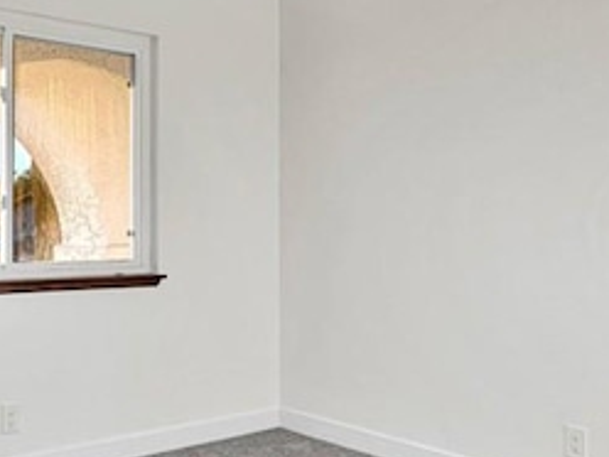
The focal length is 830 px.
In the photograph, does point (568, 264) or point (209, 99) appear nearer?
point (568, 264)

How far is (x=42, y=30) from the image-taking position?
3.57 meters

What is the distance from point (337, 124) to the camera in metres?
4.16

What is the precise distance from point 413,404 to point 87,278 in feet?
5.14

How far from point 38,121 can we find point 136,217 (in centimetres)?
68

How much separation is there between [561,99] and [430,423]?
1466mm

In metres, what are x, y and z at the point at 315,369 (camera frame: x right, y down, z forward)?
(0.04, 0.72, 4.28)

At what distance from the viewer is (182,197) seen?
405 centimetres

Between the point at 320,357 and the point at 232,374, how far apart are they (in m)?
0.46

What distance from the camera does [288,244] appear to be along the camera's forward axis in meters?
4.42

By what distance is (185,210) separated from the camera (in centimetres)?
406

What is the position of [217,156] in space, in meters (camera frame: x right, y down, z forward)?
(-0.45, -0.37, 4.20)

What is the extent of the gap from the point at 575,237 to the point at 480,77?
0.77m

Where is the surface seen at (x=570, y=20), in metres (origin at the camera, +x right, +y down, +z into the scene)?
(0.97, -0.77, 3.28)

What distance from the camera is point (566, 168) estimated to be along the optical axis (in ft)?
10.8

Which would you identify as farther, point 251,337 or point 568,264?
point 251,337

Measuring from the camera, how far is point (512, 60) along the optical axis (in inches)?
136

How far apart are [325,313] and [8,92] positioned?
73.6 inches

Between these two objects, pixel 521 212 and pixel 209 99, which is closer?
pixel 521 212

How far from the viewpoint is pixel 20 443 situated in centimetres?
341

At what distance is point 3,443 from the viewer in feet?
11.0
